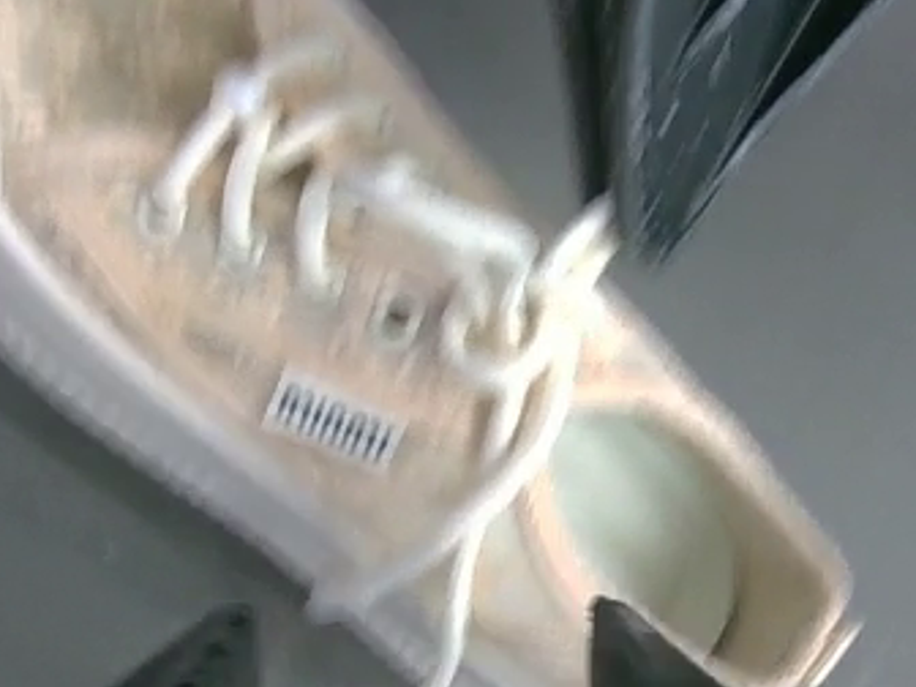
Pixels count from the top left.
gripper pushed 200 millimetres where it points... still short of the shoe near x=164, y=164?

No

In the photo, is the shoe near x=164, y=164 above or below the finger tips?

Above

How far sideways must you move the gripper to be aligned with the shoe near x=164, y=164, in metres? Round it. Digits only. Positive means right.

-0.05

